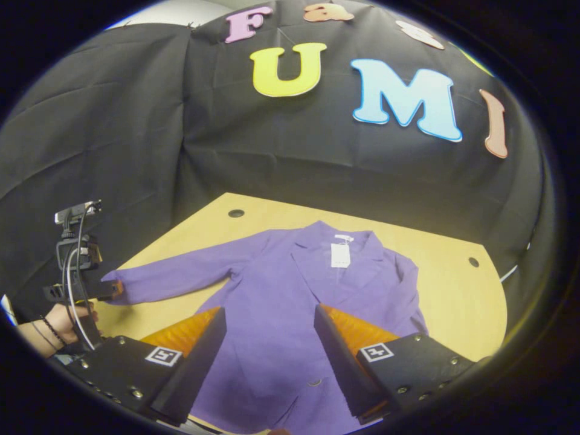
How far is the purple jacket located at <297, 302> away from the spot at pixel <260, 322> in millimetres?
80 mm.

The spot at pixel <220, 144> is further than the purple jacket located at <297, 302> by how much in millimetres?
418 mm.

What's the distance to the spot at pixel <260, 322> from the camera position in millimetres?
269 mm.

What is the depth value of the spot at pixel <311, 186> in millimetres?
676 mm.

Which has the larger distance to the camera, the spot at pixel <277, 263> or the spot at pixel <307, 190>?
The spot at pixel <307, 190>.

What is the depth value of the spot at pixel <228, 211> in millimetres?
619 mm.

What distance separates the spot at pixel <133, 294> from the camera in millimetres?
261 mm.

